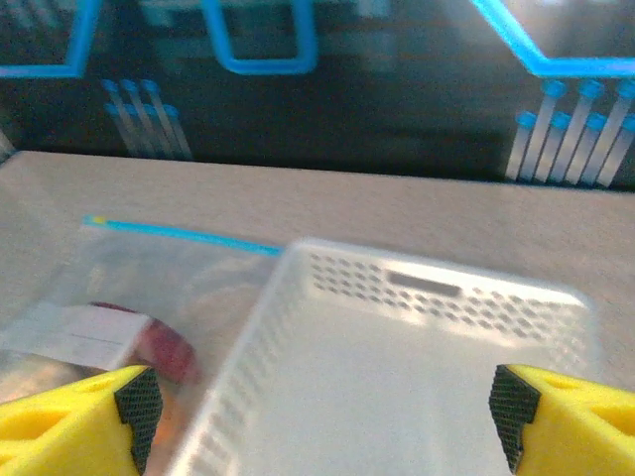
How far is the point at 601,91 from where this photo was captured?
0.422 m

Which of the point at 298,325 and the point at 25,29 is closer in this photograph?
the point at 298,325

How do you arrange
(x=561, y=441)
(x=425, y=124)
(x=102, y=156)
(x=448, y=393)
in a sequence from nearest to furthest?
(x=561, y=441) → (x=448, y=393) → (x=425, y=124) → (x=102, y=156)

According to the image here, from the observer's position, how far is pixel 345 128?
21.26 inches

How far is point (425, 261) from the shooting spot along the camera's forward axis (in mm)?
340

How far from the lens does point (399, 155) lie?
1.796ft

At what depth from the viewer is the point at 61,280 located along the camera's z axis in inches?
19.43

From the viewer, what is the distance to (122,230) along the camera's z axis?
54.3cm

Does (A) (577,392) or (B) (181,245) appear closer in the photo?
(A) (577,392)

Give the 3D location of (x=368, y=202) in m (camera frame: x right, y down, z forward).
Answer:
(0.067, -0.053, 0.524)

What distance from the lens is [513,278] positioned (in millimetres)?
318

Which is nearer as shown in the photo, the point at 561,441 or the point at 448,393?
the point at 561,441

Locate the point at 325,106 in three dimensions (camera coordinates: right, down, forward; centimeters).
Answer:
(0.9, -18.3, 52.4)

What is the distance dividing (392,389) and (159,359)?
204 millimetres

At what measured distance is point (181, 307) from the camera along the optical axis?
1.447ft

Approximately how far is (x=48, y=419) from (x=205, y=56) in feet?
1.766

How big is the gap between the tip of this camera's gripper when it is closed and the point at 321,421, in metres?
0.272

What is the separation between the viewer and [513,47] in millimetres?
414

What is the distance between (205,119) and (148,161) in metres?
0.147

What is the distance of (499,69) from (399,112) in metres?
0.124

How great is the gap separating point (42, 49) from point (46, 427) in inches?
27.76

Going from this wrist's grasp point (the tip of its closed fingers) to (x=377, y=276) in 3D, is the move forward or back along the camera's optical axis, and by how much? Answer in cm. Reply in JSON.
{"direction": "forward", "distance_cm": 27.1}

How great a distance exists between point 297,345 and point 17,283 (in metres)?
0.389

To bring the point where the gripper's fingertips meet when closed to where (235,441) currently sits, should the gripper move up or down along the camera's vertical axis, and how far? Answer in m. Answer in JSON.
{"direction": "down", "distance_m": 0.134}

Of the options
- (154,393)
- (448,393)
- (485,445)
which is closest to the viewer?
(154,393)

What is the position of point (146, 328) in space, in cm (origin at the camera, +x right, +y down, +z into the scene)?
(-14.4, 7.2, 32.2)

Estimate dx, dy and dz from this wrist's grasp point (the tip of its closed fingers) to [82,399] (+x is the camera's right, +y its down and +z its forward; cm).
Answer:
(-4.6, -0.5, -2.0)
